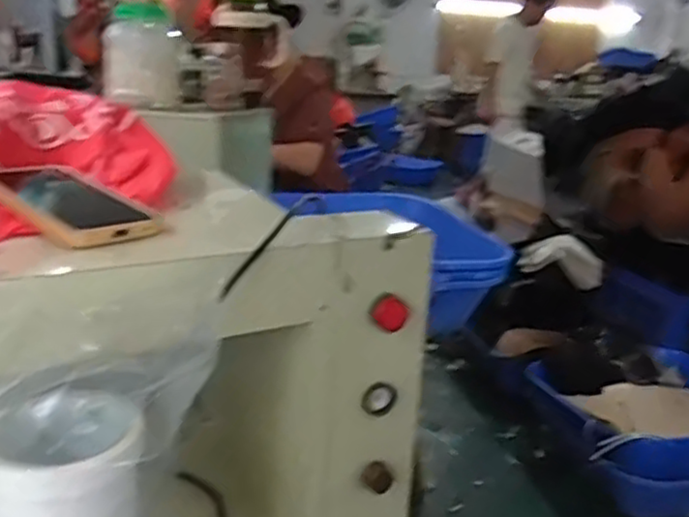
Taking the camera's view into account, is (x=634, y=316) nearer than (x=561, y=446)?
No

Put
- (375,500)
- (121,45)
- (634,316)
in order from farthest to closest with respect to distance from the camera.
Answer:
1. (634,316)
2. (121,45)
3. (375,500)

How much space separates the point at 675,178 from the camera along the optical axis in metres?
2.195

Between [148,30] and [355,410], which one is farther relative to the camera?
[148,30]

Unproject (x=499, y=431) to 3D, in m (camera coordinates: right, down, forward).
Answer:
(0.462, 0.514, 2.147)

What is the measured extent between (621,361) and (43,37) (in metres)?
2.129

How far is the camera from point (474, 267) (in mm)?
1477

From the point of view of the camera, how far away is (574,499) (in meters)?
1.840

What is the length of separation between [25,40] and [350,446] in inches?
97.77

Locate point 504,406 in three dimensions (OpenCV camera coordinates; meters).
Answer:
(0.501, 0.462, 2.257)

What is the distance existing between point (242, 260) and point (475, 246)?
1.304 m

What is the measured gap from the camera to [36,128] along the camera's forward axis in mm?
679

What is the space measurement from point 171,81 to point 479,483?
1.296 m

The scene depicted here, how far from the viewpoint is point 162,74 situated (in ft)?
4.357

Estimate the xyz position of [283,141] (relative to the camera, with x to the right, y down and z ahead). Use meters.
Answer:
(-0.160, -0.304, 1.881)

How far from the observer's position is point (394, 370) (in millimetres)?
589

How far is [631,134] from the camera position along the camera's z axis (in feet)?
7.339

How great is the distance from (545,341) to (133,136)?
1.876 metres

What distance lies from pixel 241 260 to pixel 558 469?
67.35 inches

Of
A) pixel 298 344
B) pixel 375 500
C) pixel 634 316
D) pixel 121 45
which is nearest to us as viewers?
pixel 298 344

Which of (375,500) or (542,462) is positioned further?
(542,462)

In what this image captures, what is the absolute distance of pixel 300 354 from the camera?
541 millimetres

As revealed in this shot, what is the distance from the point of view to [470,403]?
2298mm
